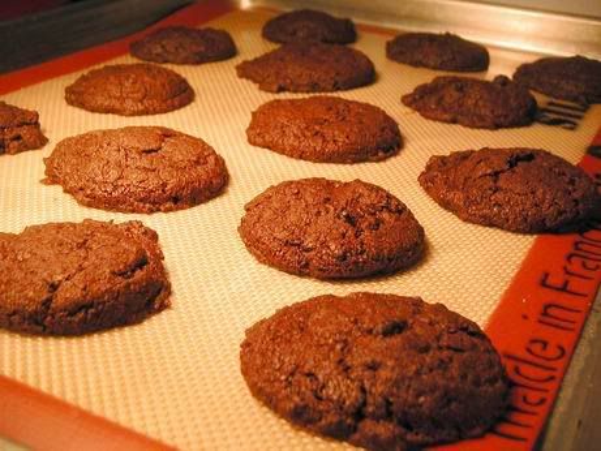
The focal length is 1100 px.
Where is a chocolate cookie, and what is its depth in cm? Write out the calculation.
Location: (331, 230)
Edges: (241, 222), (423, 237)
Size in the image = √((423 - 241)² + (237 - 222)²) = 183 px
Actual size ≈ 7.2 cm
Distance from the camera = focal length × actual size / size in the image = 1100 × 7.2 / 183 = 43.3 cm
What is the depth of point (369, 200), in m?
0.448
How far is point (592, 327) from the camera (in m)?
0.402
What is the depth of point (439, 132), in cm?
55.2
